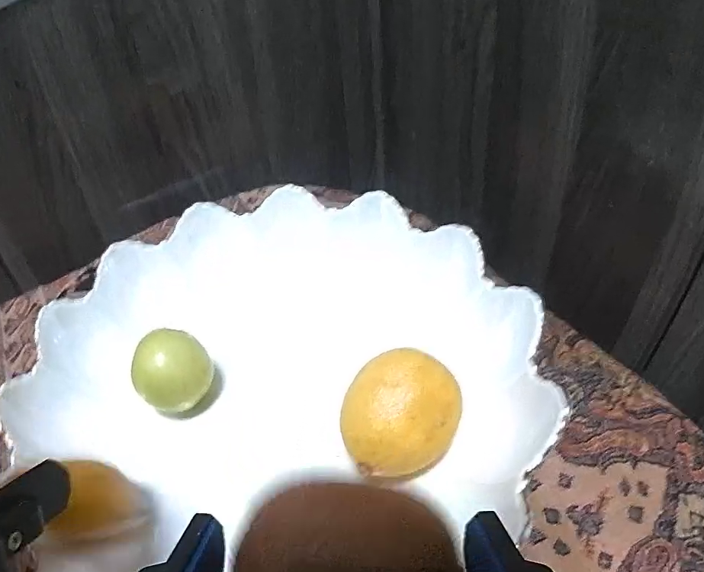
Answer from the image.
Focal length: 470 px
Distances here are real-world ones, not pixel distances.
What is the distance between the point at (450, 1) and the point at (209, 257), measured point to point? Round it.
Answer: 29 cm
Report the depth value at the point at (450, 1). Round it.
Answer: 35 cm
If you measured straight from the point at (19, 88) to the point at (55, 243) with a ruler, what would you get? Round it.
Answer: 17 cm
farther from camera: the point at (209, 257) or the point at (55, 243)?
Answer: The point at (55, 243)
